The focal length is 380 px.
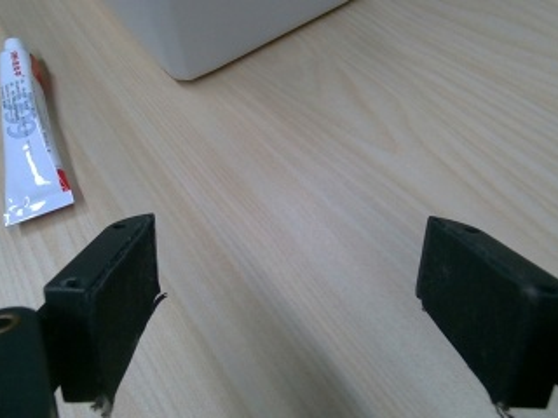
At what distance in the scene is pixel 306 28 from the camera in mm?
254

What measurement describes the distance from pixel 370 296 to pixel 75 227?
0.144 metres

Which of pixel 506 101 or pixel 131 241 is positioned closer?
pixel 131 241

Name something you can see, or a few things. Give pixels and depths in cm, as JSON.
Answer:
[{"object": "tube", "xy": [28, 145], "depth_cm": 18.9}]

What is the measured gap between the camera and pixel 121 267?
7.5 cm

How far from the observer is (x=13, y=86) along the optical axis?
205 mm

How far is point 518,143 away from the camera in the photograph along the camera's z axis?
20.5cm

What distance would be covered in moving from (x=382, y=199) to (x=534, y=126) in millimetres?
96

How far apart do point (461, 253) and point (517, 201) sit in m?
0.126

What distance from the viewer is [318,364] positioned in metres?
0.152

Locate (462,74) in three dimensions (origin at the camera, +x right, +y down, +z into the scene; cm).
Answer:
(10.8, -8.0, 23.1)

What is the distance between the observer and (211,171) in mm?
198

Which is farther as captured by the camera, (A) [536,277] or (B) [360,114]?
(B) [360,114]

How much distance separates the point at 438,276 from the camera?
0.094 metres

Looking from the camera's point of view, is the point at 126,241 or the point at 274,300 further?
the point at 274,300

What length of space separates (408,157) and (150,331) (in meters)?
0.151

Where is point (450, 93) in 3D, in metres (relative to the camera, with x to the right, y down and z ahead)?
(0.097, -0.066, 0.223)

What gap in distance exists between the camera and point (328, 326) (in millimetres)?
159
